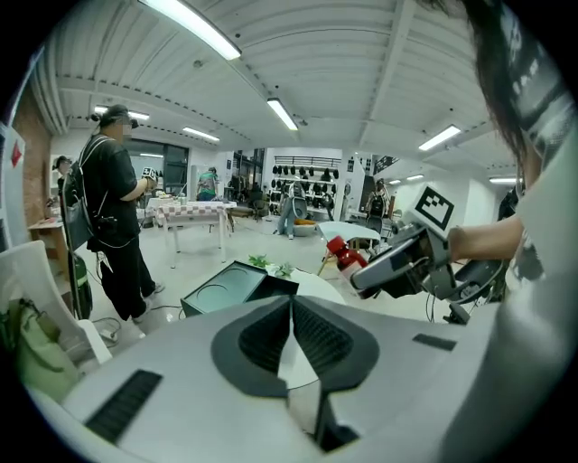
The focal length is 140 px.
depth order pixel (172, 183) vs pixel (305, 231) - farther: pixel (172, 183)
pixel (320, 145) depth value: 3.76 m
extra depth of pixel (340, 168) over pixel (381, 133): 1.20 m
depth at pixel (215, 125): 2.95 m
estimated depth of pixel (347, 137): 3.17 m
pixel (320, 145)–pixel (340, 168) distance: 1.00 m
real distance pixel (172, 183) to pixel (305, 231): 4.87 m
